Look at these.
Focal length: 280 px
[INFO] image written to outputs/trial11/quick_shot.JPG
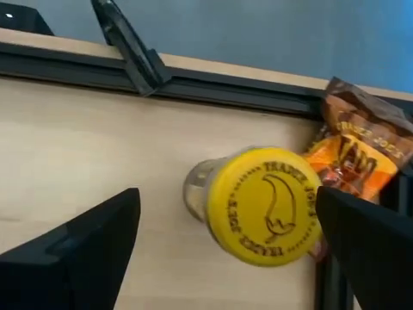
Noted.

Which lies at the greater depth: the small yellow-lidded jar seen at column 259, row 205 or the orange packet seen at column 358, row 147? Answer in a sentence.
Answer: From the camera's viewpoint, the farther of the small yellow-lidded jar seen at column 259, row 205 and the orange packet seen at column 358, row 147 is the orange packet.
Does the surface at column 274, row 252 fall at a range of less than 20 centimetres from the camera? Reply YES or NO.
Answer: YES
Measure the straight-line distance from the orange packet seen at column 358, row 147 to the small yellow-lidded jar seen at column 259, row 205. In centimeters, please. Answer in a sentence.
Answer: A string stretched from the orange packet seen at column 358, row 147 to the small yellow-lidded jar seen at column 259, row 205 would measure 12.6 centimetres.
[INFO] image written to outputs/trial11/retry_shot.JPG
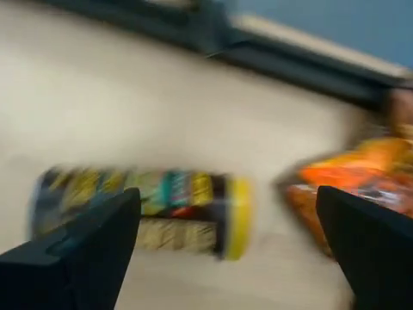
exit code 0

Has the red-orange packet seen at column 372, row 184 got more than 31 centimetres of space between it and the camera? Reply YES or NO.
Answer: NO
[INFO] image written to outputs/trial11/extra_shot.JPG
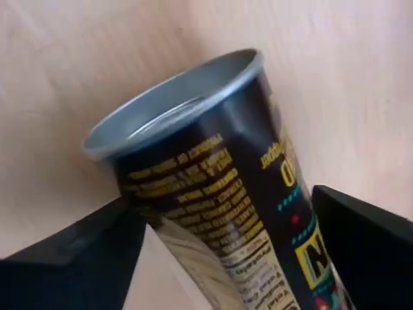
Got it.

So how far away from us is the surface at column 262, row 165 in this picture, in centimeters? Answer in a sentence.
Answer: The depth of the surface at column 262, row 165 is 7.2 centimetres.
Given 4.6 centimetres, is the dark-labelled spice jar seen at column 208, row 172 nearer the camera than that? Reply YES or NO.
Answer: NO
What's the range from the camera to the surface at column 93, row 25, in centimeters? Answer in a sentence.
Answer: Along the camera's viewing axis, the surface at column 93, row 25 is 7.9 centimetres out.
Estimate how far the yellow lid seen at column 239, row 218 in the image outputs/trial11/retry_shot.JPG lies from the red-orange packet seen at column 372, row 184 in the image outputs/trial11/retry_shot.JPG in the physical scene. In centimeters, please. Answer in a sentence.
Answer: distance from the red-orange packet seen at column 372, row 184 in the image outputs/trial11/retry_shot.JPG to the yellow lid seen at column 239, row 218 in the image outputs/trial11/retry_shot.JPG is roughly 8.7 centimetres
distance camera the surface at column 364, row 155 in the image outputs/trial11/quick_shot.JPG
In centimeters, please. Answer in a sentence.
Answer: Relative to the camera, the surface at column 364, row 155 in the image outputs/trial11/quick_shot.JPG sits at a depth of 19.9 centimetres.
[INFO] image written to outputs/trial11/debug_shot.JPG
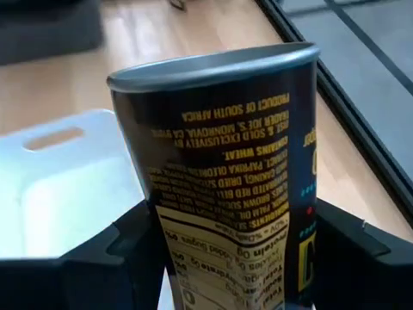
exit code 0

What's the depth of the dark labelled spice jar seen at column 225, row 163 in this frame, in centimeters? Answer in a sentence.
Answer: Relative to the camera, the dark labelled spice jar seen at column 225, row 163 sits at a depth of 5.4 centimetres.
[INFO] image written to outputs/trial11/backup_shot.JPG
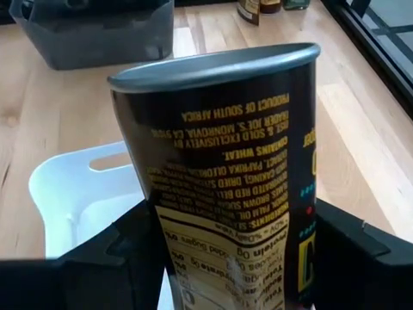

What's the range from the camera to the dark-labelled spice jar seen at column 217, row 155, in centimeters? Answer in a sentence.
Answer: Measured from the camera, the dark-labelled spice jar seen at column 217, row 155 is 5.5 centimetres away.
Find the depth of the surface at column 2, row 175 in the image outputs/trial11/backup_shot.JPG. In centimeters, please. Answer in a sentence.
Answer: The camera is separated from the surface at column 2, row 175 in the image outputs/trial11/backup_shot.JPG by 29.5 centimetres.
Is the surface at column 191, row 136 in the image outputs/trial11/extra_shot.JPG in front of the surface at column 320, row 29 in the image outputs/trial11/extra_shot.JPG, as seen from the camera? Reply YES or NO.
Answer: YES
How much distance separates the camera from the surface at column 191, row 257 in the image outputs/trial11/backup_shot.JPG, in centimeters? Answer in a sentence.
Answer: Looking through the camera, the surface at column 191, row 257 in the image outputs/trial11/backup_shot.JPG is about 7.5 centimetres away.
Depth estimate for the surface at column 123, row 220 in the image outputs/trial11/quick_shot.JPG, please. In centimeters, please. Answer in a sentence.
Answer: By my estimate, the surface at column 123, row 220 in the image outputs/trial11/quick_shot.JPG is 8.9 centimetres from the camera.
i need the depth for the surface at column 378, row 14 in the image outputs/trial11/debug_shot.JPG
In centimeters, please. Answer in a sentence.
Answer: The surface at column 378, row 14 in the image outputs/trial11/debug_shot.JPG is at a depth of 196.0 centimetres.
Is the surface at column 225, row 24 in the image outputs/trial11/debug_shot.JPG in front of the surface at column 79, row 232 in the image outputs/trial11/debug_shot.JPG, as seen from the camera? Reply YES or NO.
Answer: NO
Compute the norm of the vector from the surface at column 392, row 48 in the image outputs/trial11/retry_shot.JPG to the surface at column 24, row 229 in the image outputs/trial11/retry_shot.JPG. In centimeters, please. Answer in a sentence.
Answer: As the crow flies, the surface at column 392, row 48 in the image outputs/trial11/retry_shot.JPG to the surface at column 24, row 229 in the image outputs/trial11/retry_shot.JPG is 28.7 centimetres.
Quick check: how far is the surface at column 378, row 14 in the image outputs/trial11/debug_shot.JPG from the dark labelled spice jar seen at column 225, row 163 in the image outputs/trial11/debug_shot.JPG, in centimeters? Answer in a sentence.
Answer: The 3D distance between the surface at column 378, row 14 in the image outputs/trial11/debug_shot.JPG and the dark labelled spice jar seen at column 225, row 163 in the image outputs/trial11/debug_shot.JPG comes to 245.6 centimetres.
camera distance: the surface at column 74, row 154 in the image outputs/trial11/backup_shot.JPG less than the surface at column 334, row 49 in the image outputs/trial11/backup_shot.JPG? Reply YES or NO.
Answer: YES
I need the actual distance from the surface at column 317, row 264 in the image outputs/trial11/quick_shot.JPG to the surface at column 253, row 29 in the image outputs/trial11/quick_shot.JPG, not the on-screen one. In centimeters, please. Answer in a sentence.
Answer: The segment joining the surface at column 317, row 264 in the image outputs/trial11/quick_shot.JPG and the surface at column 253, row 29 in the image outputs/trial11/quick_shot.JPG has a length of 97.3 centimetres.
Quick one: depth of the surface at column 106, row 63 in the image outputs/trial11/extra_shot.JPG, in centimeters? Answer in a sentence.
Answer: In camera coordinates, the surface at column 106, row 63 in the image outputs/trial11/extra_shot.JPG has a depth of 8.4 centimetres.
